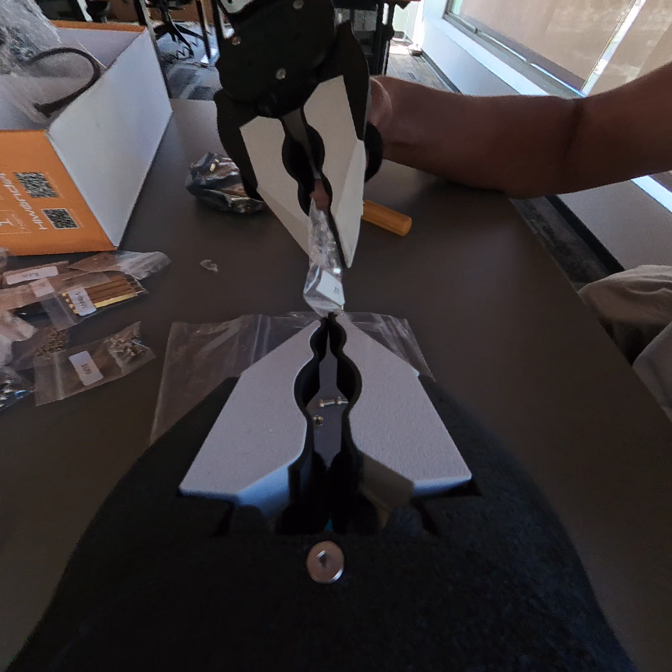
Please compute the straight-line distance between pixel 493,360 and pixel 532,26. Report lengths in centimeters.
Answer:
333.9 cm
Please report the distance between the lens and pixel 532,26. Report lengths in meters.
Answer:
2.324 m
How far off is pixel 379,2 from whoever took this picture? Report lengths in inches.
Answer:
60.7 in
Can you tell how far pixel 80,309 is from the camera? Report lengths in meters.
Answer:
0.213 m
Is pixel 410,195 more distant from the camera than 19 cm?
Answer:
yes
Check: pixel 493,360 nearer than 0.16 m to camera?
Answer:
no
